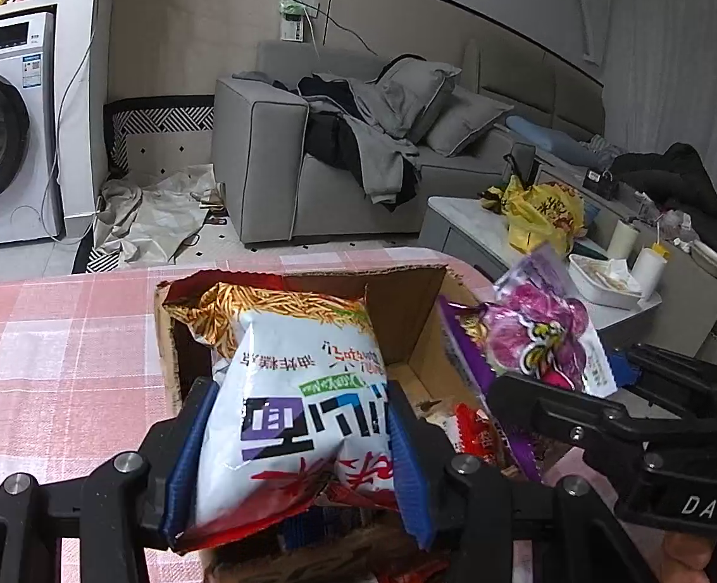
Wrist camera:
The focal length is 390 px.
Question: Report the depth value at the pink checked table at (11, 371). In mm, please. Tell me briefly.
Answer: About 245 millimetres.

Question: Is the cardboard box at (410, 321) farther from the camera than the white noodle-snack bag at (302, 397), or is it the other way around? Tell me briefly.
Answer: The cardboard box, I'd say.

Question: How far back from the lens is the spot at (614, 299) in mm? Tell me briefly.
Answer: It's roughly 834 millimetres from the lens.

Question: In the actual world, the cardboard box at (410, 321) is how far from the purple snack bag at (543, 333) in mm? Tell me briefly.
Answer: roughly 175 millimetres

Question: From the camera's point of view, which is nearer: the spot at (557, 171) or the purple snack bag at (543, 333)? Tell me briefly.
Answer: The closer one is the purple snack bag at (543, 333).

